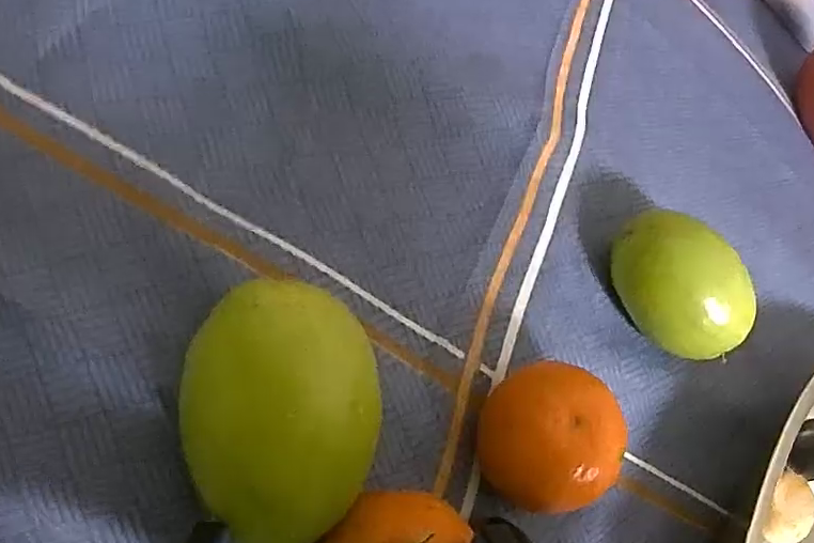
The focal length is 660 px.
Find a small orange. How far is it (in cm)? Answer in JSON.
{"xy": [553, 432], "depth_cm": 13.8}
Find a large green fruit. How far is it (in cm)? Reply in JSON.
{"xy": [280, 373], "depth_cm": 10.9}
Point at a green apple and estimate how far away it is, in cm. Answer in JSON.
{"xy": [684, 286], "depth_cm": 16.3}
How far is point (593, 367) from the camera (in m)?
0.178
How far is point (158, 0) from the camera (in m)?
0.140
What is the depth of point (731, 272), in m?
0.164
